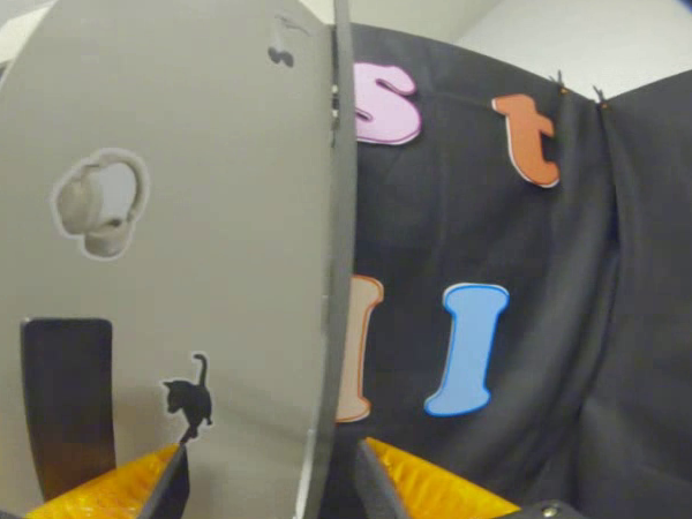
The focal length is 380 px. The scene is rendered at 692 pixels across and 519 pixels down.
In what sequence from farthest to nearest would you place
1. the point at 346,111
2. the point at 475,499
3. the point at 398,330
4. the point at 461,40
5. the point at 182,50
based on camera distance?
the point at 461,40
the point at 398,330
the point at 346,111
the point at 182,50
the point at 475,499

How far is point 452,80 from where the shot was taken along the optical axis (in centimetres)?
76.5

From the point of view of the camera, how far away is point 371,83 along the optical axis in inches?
28.30

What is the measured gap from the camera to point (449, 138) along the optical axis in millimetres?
741

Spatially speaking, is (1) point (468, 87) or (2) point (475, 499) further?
(1) point (468, 87)

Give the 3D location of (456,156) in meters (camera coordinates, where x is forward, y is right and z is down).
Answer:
(0.740, 0.241, -0.249)

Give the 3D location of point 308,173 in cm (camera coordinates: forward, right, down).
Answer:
(28.4, -2.7, -7.7)

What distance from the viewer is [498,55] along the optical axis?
1.420 meters

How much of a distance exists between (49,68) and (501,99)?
0.930m

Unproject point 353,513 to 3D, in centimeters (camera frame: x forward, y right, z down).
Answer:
(67.5, 5.5, 66.4)

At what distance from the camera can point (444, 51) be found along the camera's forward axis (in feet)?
2.551

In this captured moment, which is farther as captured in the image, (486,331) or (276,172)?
(486,331)

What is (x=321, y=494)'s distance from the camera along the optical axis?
289 mm

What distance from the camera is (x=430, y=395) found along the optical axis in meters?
0.705

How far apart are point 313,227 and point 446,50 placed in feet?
2.679

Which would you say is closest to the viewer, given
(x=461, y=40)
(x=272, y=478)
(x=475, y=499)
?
(x=475, y=499)

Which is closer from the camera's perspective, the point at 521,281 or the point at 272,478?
the point at 272,478

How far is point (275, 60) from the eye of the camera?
0.827 ft

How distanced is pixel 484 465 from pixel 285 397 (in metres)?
0.755

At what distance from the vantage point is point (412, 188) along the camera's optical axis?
71.4 cm

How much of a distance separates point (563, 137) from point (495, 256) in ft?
1.509

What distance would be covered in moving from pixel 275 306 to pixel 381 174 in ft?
1.715

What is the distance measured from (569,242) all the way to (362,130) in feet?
1.844
